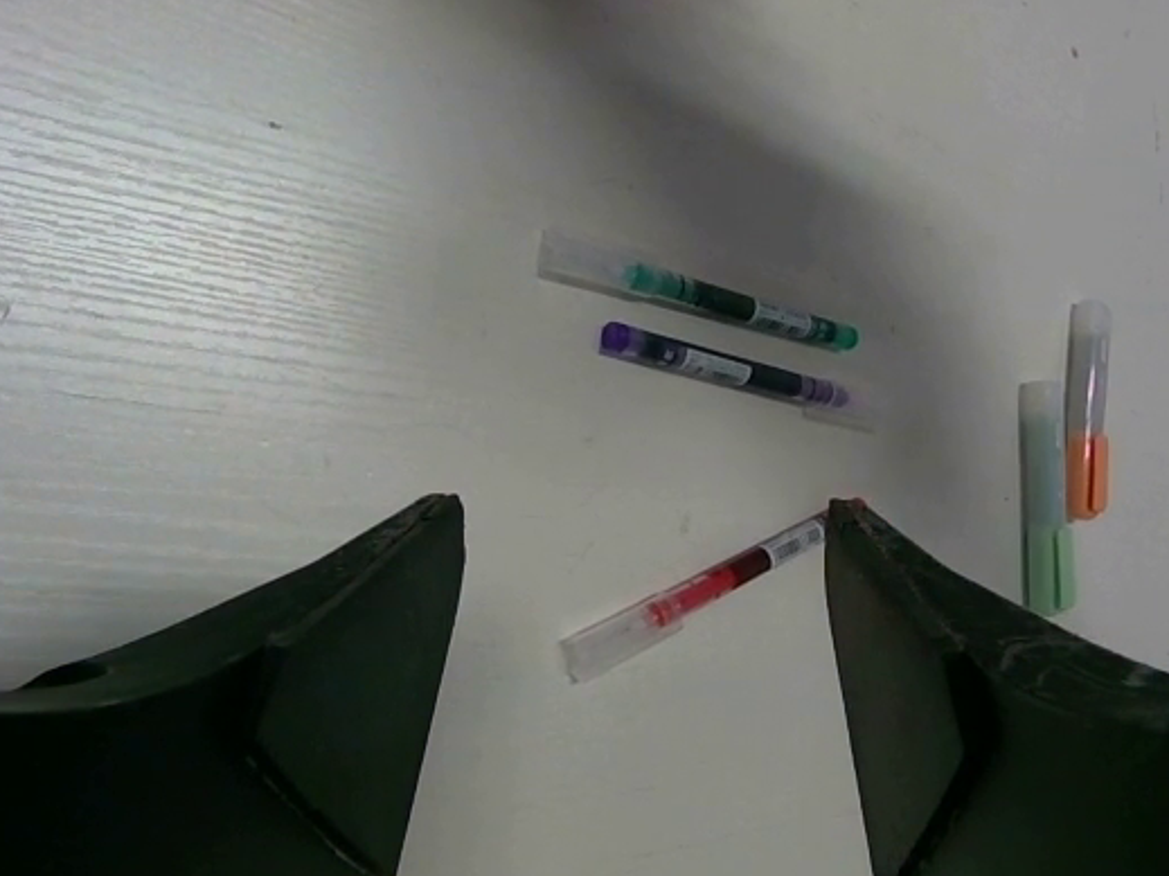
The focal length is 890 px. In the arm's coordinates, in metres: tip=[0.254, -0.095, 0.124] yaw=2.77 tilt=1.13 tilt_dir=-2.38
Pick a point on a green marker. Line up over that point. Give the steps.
Green marker: pixel (1046, 546)
Where the gripper would land: (373, 505)
Error right in the picture ≈ 0.339 m
Error up in the picture ≈ -0.025 m
Picture right, in the arm's axes = (cos(yaw), sin(yaw)) = (cos(2.77), sin(2.77)) = (-0.932, 0.363)
Picture up, in the arm's axes = (-sin(yaw), cos(yaw)) = (-0.363, -0.932)
Move = error right · picture right + error up · picture up = 0.339 · (-0.932, 0.363) + (-0.025) · (-0.363, -0.932) = (-0.307, 0.146) m
New position = tip + move = (0.254, -0.095) + (-0.307, 0.146) = (-0.053, 0.051) m
Distance to move = √((-0.307)² + 0.146²) = 0.340 m
Lined up already (within 0.02 m)? 0.340 ≥ 0.02, so no
